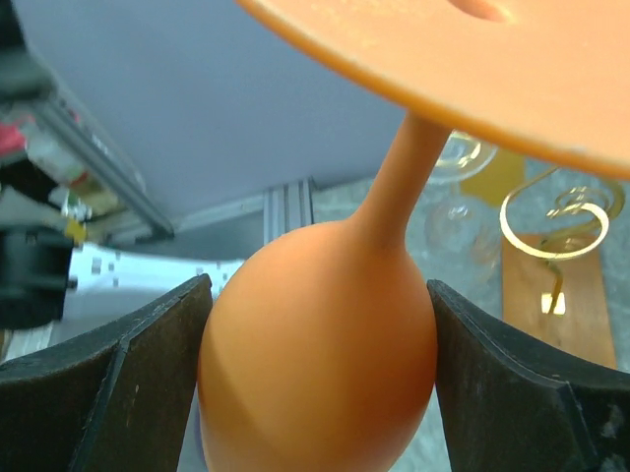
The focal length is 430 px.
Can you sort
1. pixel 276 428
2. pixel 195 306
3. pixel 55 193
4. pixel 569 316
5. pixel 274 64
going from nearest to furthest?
pixel 276 428
pixel 195 306
pixel 569 316
pixel 274 64
pixel 55 193

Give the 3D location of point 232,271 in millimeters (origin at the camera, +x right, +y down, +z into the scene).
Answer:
(-95, 42, 502)

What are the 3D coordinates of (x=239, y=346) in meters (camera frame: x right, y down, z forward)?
(-0.018, 0.026, 0.103)

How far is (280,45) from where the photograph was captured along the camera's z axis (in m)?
0.60

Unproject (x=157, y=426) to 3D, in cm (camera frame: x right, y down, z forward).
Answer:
(-3.8, 4.6, 10.5)

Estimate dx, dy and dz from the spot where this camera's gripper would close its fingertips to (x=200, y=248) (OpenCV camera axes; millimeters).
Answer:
(-211, 5, 647)

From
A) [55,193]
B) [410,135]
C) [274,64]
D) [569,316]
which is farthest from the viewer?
[55,193]

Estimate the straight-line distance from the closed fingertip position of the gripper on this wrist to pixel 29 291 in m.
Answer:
0.35

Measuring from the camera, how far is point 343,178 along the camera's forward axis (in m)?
0.81

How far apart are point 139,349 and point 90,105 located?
69.2 cm

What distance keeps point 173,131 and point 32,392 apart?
70.3cm

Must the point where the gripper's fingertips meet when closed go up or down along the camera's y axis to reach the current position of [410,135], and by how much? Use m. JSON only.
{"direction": "up", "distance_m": 0.036}

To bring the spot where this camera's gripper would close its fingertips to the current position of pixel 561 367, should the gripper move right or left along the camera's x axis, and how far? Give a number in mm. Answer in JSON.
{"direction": "right", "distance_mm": 41}

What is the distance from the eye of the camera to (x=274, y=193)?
81.5 cm

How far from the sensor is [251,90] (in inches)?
25.91

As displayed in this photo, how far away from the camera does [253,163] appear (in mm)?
775

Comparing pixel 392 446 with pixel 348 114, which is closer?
pixel 392 446

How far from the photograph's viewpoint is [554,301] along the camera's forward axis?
0.53 m

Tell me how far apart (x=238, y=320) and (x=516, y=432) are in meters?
0.06

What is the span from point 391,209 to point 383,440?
0.192 ft

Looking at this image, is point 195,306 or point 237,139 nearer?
point 195,306

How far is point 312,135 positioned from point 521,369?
68.8cm

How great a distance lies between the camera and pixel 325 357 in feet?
0.31

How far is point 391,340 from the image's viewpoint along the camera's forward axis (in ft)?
0.32

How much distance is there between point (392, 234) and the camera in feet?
0.31

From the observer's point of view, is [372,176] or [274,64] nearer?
[274,64]

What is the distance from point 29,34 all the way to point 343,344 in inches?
27.24
